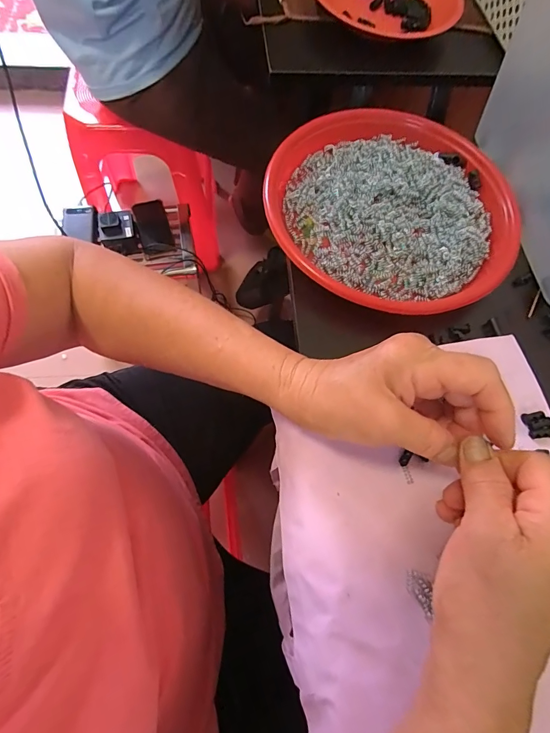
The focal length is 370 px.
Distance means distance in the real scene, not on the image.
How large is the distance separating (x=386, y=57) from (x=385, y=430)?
592 mm

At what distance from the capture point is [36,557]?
0.614 ft

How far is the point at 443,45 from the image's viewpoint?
0.522m

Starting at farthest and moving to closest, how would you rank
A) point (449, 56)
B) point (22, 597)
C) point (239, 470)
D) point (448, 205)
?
point (239, 470), point (449, 56), point (448, 205), point (22, 597)

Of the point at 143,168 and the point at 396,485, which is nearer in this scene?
the point at 396,485

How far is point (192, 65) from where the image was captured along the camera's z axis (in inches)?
27.36

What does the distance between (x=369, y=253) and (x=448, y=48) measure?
419 mm

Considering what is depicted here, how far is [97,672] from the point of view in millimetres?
188

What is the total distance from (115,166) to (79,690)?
1445mm

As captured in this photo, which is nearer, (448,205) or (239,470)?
(448,205)

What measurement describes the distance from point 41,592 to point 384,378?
206 mm

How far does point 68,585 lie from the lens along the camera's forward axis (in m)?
0.194

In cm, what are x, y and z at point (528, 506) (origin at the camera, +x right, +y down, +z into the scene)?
(12.7, 7.0, 18.9)

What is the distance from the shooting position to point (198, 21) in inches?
27.01

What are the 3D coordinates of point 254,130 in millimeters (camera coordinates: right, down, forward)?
(-41, -473, 739)

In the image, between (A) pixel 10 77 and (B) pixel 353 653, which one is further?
(A) pixel 10 77

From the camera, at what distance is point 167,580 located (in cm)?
28.0

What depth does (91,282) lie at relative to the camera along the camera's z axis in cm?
27.8

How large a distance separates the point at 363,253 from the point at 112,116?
0.771m

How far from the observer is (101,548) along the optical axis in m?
0.215

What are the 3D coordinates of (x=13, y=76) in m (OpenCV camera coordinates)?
(-0.997, -1.105, 1.394)

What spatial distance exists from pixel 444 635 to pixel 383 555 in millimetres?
78

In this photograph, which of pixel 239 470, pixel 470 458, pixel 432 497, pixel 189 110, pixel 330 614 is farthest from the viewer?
pixel 239 470
